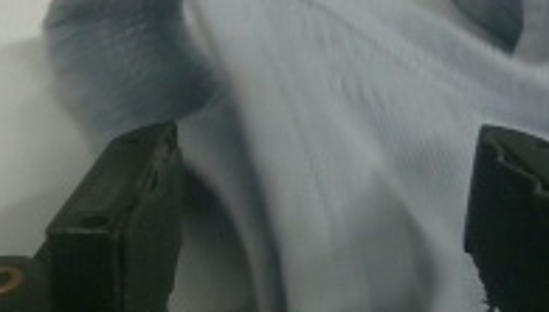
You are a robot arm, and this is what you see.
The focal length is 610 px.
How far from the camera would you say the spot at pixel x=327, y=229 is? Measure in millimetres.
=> 100 millimetres or so.
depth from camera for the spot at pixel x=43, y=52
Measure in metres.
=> The camera is 0.166 metres from the spot at pixel x=43, y=52.
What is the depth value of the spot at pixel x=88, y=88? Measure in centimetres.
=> It's roughly 15.0 centimetres from the lens.
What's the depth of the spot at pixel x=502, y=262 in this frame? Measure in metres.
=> Depth: 0.089 metres.
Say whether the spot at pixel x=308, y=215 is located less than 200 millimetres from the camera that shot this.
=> yes
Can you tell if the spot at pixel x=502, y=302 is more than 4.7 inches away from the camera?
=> no
